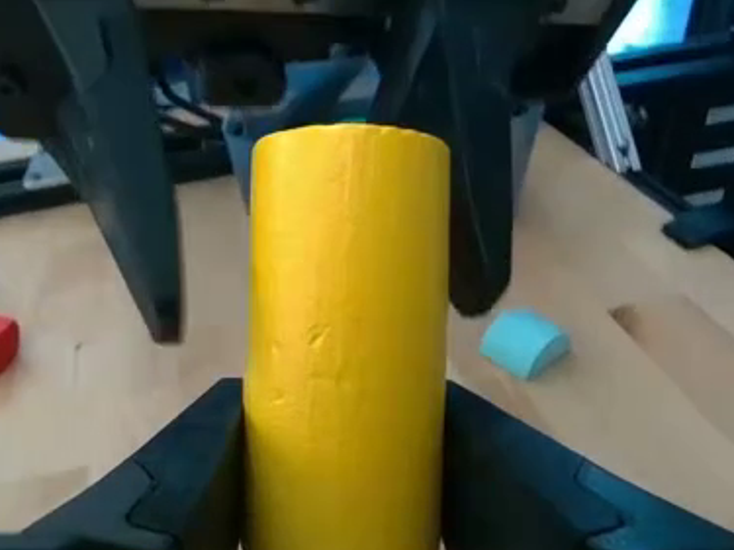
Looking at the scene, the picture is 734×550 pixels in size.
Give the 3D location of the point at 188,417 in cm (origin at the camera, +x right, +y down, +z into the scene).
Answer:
(-2.5, 2.0, 8.5)

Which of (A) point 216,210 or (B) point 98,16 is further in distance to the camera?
(A) point 216,210

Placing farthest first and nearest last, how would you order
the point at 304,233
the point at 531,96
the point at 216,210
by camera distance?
the point at 216,210 > the point at 531,96 > the point at 304,233

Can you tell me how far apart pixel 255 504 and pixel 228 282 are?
0.331m

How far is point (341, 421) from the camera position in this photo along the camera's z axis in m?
0.080

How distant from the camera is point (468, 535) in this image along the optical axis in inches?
3.40

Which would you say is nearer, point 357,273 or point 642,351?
point 357,273

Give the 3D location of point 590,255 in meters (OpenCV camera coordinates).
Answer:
(0.136, -0.011, 0.415)

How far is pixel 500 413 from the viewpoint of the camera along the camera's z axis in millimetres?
92

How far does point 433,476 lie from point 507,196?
47mm

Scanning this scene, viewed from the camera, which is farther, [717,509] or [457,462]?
[717,509]

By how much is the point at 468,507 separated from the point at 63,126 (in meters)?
0.101

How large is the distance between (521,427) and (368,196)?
0.037m

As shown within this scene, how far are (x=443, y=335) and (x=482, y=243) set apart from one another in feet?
0.062

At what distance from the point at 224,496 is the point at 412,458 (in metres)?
0.025

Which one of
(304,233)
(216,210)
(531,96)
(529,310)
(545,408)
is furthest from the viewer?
(216,210)

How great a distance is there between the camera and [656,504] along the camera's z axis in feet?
0.223

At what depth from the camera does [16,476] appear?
0.278 meters

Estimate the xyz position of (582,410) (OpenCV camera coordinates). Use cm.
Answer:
(9.9, 6.3, 30.8)

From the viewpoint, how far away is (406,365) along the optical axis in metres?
0.084

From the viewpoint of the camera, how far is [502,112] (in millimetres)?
114

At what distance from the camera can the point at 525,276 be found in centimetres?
39.7

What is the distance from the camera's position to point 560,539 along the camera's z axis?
0.065 meters
